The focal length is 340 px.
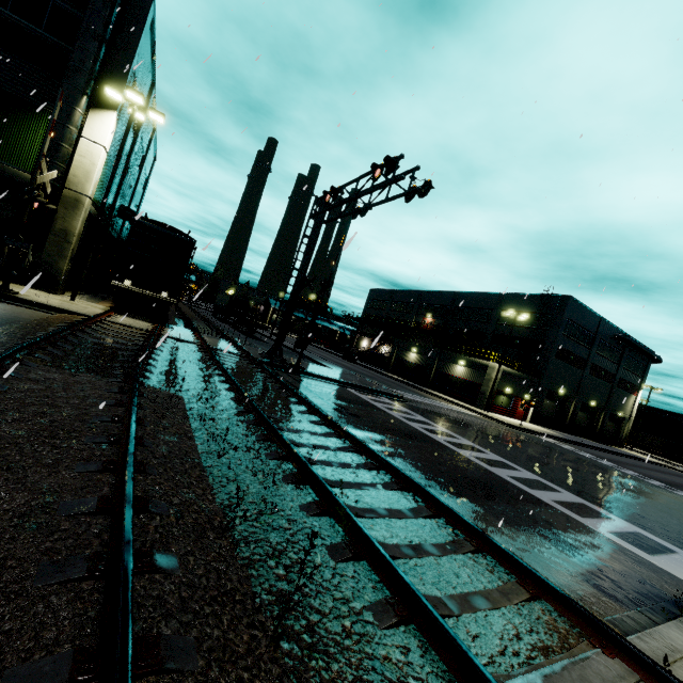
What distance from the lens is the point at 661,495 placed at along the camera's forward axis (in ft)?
57.1

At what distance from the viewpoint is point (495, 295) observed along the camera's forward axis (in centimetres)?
4625

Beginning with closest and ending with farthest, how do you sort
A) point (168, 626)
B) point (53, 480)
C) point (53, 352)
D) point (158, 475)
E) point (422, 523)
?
1. point (168, 626)
2. point (53, 480)
3. point (158, 475)
4. point (422, 523)
5. point (53, 352)

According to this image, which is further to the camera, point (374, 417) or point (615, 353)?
point (615, 353)

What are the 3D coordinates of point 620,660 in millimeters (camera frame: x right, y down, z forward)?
(2723, 3108, 3332)

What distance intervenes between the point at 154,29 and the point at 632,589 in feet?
93.5

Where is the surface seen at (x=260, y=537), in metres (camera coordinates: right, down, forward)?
(-0.87, 2.11, 3.68)

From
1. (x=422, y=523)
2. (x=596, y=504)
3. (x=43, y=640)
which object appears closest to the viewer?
(x=43, y=640)

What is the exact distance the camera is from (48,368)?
22.0 feet

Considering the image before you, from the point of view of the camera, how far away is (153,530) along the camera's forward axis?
3.14 meters

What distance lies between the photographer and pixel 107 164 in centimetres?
1873

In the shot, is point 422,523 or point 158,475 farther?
point 422,523

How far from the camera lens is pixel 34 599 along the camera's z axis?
2203 millimetres

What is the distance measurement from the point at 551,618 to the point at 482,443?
1258 cm

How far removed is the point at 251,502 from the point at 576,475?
53.7ft

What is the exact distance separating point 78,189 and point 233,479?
59.6ft

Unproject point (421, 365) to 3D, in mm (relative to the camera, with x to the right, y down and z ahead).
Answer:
(10055, 3037, 43188)

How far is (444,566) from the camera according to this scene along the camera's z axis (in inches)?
163

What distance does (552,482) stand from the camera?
11922 millimetres

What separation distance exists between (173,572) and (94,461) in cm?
197

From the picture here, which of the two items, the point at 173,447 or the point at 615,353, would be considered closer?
the point at 173,447

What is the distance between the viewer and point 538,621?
3.67 metres

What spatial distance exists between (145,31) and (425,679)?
81.8 ft
